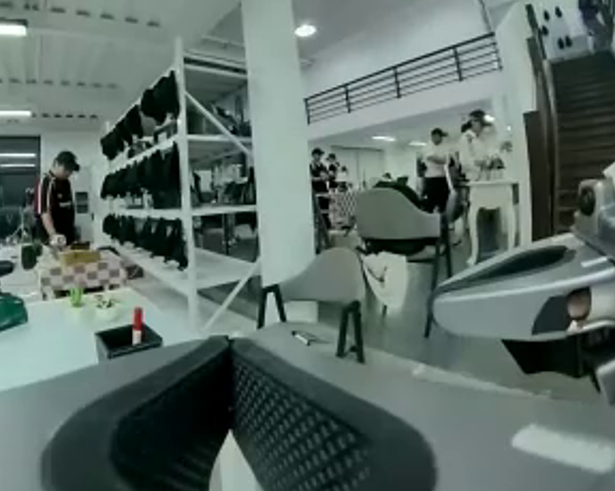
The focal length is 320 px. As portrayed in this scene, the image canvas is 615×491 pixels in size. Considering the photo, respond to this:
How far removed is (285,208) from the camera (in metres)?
1.778

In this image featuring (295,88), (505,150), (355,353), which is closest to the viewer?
(355,353)

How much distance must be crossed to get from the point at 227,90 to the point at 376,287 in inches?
63.07

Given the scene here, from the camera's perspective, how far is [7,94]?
2835mm

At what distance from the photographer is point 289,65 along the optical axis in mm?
1693

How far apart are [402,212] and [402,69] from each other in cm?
671.5

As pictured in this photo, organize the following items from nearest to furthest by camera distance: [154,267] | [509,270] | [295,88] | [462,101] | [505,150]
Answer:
1. [509,270]
2. [295,88]
3. [154,267]
4. [505,150]
5. [462,101]

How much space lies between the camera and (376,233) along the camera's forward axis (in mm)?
1809

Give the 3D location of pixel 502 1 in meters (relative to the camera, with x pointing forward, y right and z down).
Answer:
(5.636, 4.646, -5.016)

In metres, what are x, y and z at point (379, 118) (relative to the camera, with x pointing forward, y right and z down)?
(7.474, 1.807, -2.976)

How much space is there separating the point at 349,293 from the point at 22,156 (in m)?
5.102

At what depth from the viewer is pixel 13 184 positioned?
354.9cm

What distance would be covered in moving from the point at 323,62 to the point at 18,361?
9.177 meters

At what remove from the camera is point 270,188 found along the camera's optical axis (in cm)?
177.4

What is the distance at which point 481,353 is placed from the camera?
5.116 ft

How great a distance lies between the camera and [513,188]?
2.616 metres

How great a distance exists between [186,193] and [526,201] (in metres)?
2.636

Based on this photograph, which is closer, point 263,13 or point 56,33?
point 263,13

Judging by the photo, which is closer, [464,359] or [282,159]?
[464,359]

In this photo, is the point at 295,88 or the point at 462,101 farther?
the point at 462,101

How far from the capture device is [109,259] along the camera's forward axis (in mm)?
2147

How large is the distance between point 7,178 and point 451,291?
566.8 centimetres

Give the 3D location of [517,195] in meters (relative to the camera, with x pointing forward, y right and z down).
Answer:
(2.615, 1.795, -0.360)
